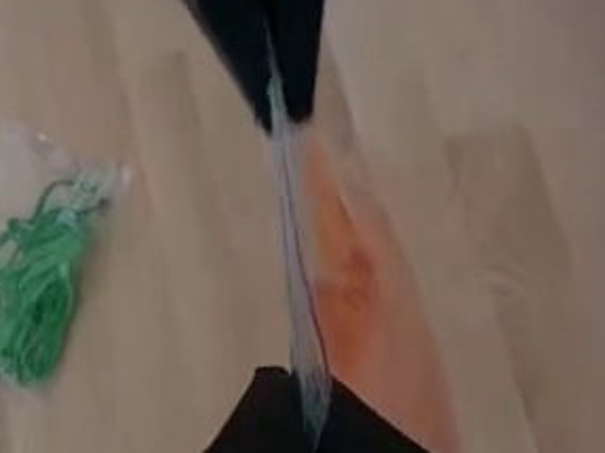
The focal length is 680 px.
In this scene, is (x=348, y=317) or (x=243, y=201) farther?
(x=243, y=201)

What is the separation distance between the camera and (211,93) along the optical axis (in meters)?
0.420

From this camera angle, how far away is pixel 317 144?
39.9 cm

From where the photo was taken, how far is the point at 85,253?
1.374ft

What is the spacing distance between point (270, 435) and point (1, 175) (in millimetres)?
419

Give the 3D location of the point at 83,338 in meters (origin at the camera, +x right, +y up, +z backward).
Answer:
(-0.136, -0.069, -0.410)

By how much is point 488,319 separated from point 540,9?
169mm

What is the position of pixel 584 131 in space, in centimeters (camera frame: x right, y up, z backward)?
(14.5, 4.8, -37.0)

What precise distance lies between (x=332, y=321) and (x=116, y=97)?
0.199 metres

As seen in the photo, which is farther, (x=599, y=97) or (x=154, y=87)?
(x=154, y=87)

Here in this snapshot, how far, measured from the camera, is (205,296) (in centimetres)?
39.8

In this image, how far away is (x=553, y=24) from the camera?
0.384 metres

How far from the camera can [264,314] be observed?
0.388 m

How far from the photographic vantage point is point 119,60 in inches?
17.24

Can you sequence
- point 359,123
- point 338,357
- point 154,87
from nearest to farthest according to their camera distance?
point 338,357
point 359,123
point 154,87

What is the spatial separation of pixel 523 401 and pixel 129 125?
0.280 meters

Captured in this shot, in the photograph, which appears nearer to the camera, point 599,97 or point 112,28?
point 599,97

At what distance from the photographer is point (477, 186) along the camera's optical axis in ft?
1.236

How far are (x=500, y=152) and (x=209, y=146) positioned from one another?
165 mm

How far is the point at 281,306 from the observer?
1.263 feet

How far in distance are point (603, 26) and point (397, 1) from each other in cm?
10.9

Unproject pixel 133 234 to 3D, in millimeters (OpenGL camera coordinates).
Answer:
(-104, -5, -414)

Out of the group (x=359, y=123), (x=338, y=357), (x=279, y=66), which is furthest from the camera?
(x=359, y=123)
